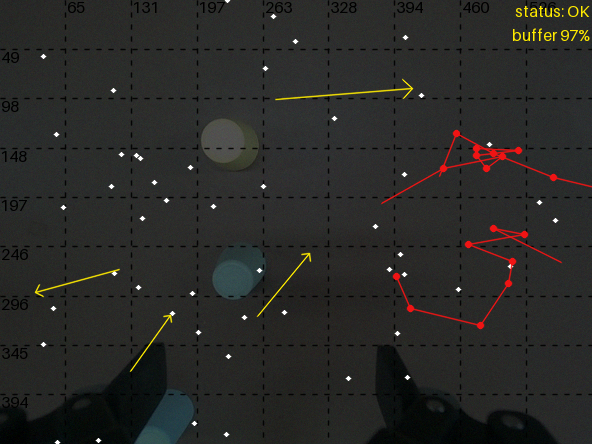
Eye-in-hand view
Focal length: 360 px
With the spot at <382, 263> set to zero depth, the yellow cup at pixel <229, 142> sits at -10.8 centimetres.
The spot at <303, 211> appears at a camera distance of 55.5 centimetres.
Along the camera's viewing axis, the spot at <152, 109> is 53.7 centimetres out.
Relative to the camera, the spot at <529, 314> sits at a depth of 57.0 centimetres.
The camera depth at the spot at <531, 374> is 58.4 centimetres.
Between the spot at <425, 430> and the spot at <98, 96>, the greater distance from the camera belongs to the spot at <98, 96>.
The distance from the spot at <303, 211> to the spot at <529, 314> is 40.0 centimetres.
